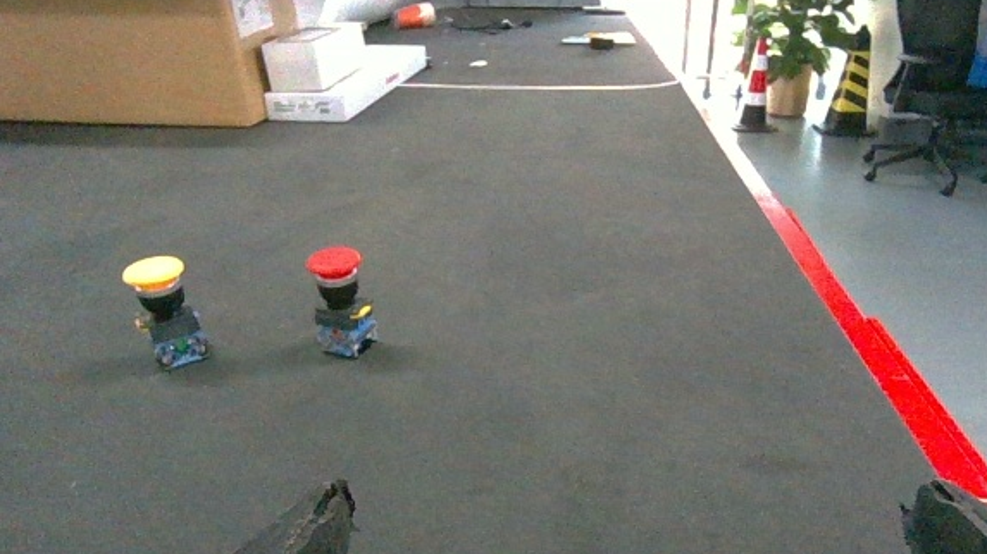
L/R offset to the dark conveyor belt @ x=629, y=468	2.8 cm right
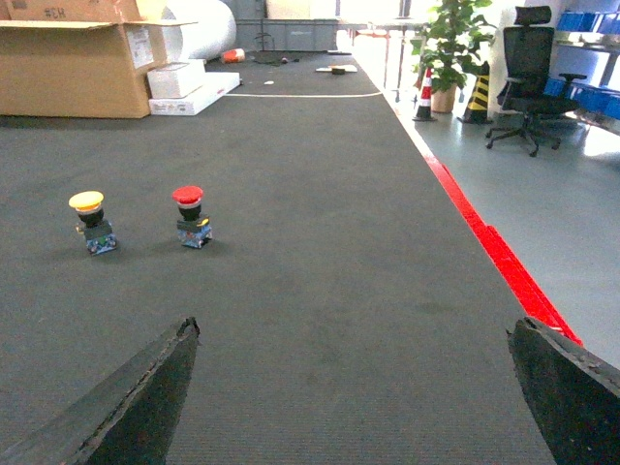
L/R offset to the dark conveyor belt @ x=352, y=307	2.6 cm right
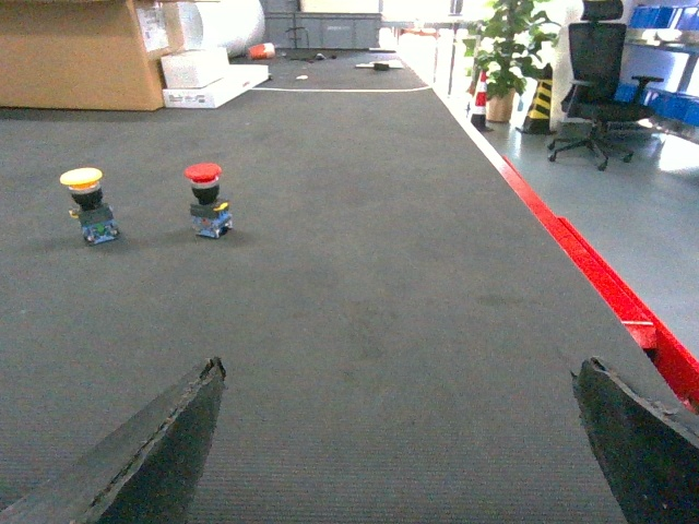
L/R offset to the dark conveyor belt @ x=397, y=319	2.2 cm right
